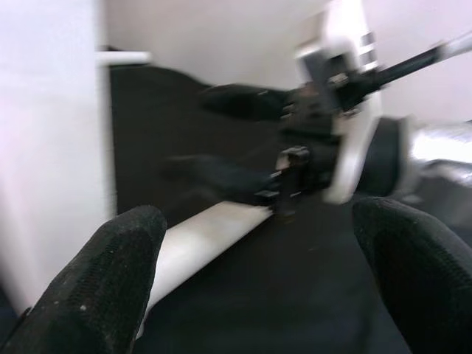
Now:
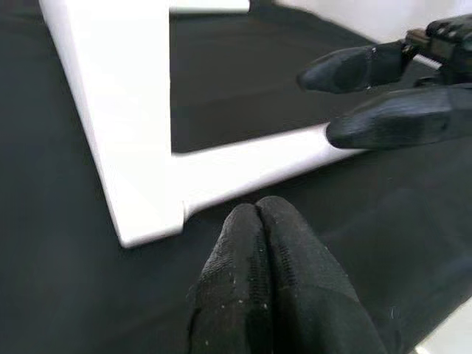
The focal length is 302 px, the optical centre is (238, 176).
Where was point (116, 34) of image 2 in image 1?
out of view
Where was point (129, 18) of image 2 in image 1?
out of view
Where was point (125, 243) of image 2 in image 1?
out of view
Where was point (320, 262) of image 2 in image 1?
on the gripper
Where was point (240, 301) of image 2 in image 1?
on the gripper
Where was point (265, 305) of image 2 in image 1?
on the gripper
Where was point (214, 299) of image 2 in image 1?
on the gripper
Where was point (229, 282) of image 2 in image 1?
on the gripper
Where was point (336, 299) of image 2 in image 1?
on the gripper
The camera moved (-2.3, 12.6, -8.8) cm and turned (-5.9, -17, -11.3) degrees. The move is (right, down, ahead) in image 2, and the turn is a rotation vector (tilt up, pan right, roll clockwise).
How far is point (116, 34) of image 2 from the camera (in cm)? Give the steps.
In image 1: out of view, so can't triangulate
Depth by eye ≈ 12.9 cm
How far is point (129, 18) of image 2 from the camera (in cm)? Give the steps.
In image 1: out of view, so can't triangulate
Depth by eye ≈ 12.6 cm
